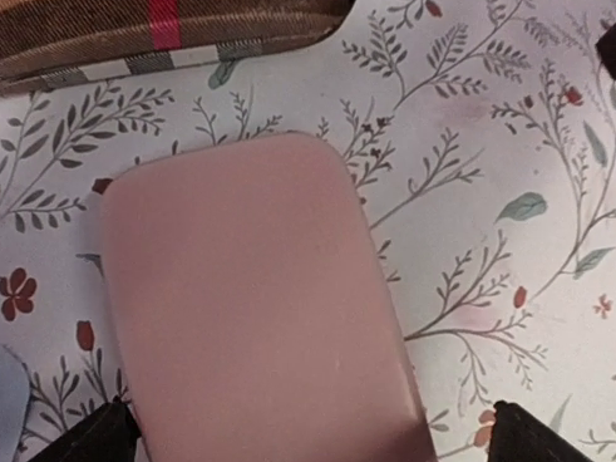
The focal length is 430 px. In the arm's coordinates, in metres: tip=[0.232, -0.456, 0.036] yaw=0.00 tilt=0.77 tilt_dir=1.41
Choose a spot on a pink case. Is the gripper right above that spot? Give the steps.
Pink case: at (280, 413)
Going straight down, the gripper lands at: (309, 432)
Error right in the image ~ -0.008 m
Error up in the image ~ 0.005 m
Image right, in the arm's axes = (cos(yaw), sin(yaw)) = (cos(0.00), sin(0.00)) = (1.000, 0.000)
Image up, in the arm's axes = (-sin(yaw), cos(yaw)) = (0.000, 1.000)
Move = error right * image right + error up * image up = -0.008 * (1.000, 0.000) + 0.005 * (0.000, 1.000) = (-0.008, 0.005) m
New position = tip + move = (0.232, -0.456) + (-0.008, 0.005) = (0.224, -0.451) m
Length of the move = sqrt((-0.008)**2 + 0.005**2) = 0.009 m
Lined up (within 0.02 m)? 0.009 < 0.02, so yes
